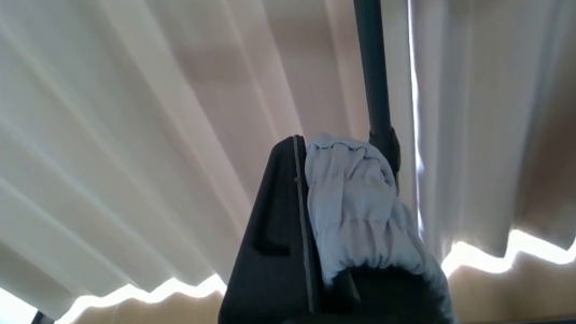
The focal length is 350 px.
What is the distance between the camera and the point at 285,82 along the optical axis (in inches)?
22.49

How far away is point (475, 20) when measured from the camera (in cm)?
50.8

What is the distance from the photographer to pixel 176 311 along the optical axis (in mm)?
1180

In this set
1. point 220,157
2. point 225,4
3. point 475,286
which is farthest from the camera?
point 475,286

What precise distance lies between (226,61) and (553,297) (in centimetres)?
97.9

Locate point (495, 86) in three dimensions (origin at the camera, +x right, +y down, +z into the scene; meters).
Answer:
(0.348, -0.126, 0.586)

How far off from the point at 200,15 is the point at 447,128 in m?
0.469

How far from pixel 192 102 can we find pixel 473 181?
61.1cm

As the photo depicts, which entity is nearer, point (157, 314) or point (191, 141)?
point (191, 141)

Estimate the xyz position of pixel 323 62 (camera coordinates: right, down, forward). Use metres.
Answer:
(0.056, -0.155, 0.548)

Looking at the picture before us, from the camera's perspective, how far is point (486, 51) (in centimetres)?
54.1

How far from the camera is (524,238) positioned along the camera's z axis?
985mm

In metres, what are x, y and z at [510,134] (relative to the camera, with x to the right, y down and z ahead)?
(0.426, -0.054, 0.670)

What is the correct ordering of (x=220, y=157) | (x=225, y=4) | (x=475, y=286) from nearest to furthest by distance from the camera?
(x=225, y=4), (x=220, y=157), (x=475, y=286)

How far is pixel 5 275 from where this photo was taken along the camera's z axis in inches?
43.26

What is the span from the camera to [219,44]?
528 mm

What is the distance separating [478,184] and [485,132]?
0.155 metres

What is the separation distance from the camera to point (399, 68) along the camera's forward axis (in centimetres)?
56.4

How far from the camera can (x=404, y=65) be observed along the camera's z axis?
1.835 feet

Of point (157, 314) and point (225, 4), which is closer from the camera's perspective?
point (225, 4)

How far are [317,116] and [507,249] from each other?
29.07 inches

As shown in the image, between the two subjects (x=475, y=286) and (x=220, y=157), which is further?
(x=475, y=286)

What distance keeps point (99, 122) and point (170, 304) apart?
2.660 feet
